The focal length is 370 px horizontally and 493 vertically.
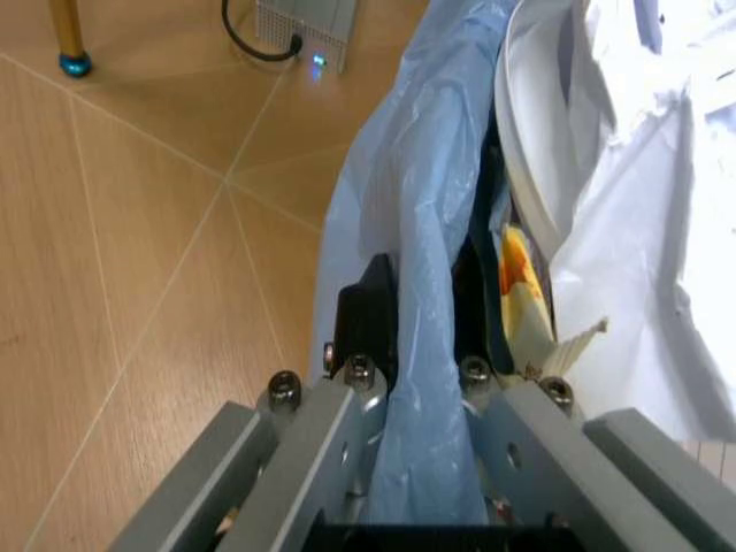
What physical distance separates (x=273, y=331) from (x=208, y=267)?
9.0 centimetres

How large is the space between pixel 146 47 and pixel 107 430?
37.2 cm

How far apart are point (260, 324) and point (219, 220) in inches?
4.30

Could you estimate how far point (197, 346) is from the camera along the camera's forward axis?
38.2 centimetres

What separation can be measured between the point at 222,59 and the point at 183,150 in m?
0.130

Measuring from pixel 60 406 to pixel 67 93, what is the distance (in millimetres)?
283

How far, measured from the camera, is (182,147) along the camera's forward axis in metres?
0.456

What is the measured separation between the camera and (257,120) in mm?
498

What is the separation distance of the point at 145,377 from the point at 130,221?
0.448 ft

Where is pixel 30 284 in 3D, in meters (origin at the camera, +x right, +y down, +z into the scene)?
(-0.324, 0.006, 0.359)

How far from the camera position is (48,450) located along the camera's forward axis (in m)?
0.319

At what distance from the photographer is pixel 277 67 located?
0.539 m

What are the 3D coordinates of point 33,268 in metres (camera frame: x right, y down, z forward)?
(-0.326, -0.006, 0.365)

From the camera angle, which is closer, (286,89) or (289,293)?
(289,293)

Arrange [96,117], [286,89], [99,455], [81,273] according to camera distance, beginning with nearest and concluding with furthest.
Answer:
[99,455] < [81,273] < [96,117] < [286,89]

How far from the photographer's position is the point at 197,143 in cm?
46.4

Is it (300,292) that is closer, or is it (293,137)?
(300,292)

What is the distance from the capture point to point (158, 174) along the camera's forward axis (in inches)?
17.15

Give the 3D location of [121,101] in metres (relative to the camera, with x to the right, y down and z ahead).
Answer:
(-0.299, -0.161, 0.455)

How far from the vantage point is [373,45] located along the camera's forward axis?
0.611 m

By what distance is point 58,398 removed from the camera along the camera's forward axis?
13.14 inches

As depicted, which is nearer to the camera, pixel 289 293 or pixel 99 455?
pixel 99 455

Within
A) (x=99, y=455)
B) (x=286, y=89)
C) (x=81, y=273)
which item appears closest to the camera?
(x=99, y=455)
